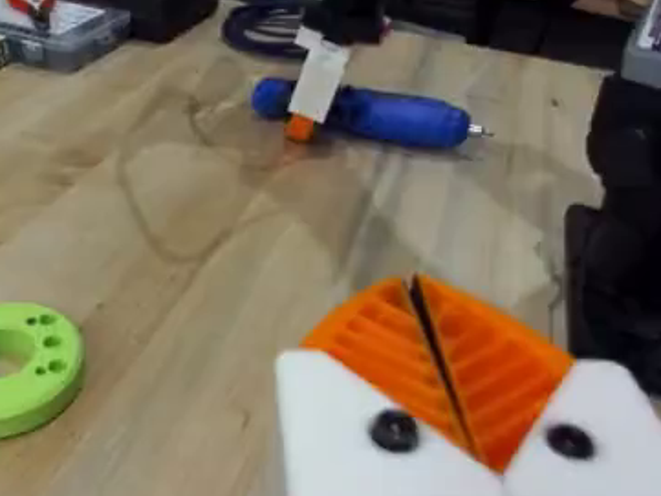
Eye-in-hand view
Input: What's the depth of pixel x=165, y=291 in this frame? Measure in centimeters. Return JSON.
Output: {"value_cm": 42.8}
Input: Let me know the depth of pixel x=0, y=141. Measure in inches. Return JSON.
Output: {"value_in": 21.7}
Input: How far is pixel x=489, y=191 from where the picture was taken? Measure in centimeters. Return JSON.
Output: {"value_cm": 60.3}
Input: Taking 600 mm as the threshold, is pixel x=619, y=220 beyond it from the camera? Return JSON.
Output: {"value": false}
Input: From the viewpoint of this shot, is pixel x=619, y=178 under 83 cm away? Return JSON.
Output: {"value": true}
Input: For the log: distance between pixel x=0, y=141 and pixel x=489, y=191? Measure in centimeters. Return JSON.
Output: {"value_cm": 42.7}
